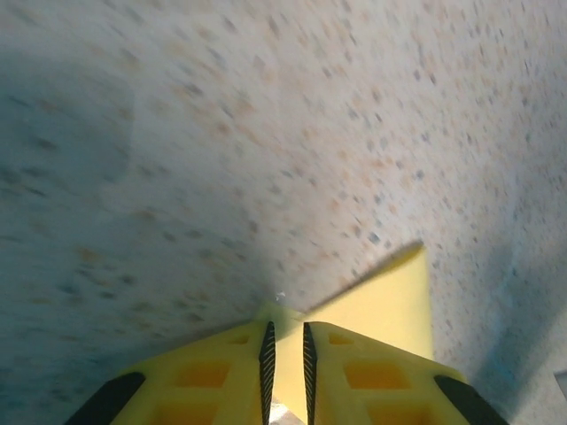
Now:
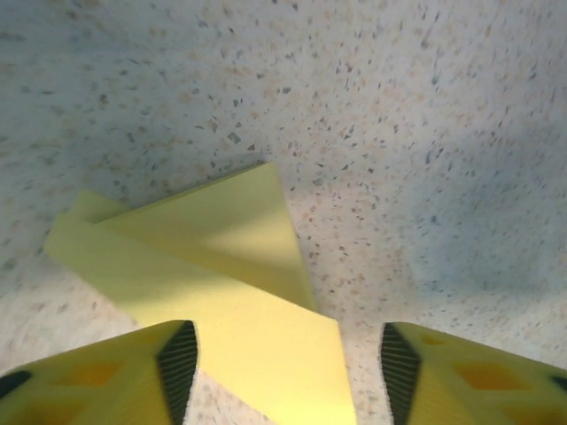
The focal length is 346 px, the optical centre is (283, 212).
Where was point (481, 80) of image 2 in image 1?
[559, 127]
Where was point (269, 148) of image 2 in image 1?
[402, 240]
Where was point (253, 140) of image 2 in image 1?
[389, 236]
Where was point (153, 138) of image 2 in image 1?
[301, 260]
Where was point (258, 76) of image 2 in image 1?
[397, 165]
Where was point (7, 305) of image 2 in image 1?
out of view
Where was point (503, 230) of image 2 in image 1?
[556, 265]
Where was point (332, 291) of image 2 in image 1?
hidden
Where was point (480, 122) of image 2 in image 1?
[553, 169]
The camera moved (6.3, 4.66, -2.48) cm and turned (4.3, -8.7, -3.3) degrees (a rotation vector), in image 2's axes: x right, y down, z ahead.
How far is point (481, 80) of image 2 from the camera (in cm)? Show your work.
Same point in image 1: (559, 127)
Lens distortion: small
Without the rotation = (559, 127) rotated by (-4.3, 8.7, 3.3) degrees = (657, 163)
Shift in x = 657 - 481 = 176 px
Pixels from centre = 657 - 283 = 374 px
Depth = (focal length · move right - pixels from centre · move ahead) / shift = (346 · 6.3 - 374 · (-2.48)) / 176 = (2179.8 - (-927.52)) / 176 = 3107.32 / 176 = 17.7 cm
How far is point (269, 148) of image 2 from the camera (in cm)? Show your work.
Same point in image 1: (402, 240)
Lens distortion: small
Without the rotation = (402, 240) rotated by (-4.3, 8.7, 3.3) degrees = (463, 278)
Shift in x = 463 - 269 = 194 px
Pixels from centre = 463 - 283 = 180 px
Depth = (focal length · move right - pixels from centre · move ahead) / shift = (346 · 6.3 - 180 · (-2.48)) / 194 = (2179.8 - (-446.4)) / 194 = 2626.2 / 194 = 13.5 cm
